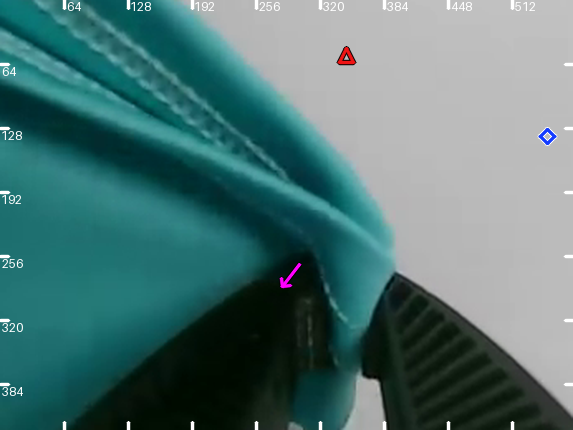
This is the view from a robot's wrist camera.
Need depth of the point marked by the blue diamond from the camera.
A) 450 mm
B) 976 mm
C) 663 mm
A
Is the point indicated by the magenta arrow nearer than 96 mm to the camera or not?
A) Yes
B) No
B
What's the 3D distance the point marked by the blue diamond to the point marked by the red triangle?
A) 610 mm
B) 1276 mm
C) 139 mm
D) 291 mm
C
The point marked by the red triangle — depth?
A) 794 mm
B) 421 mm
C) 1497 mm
B
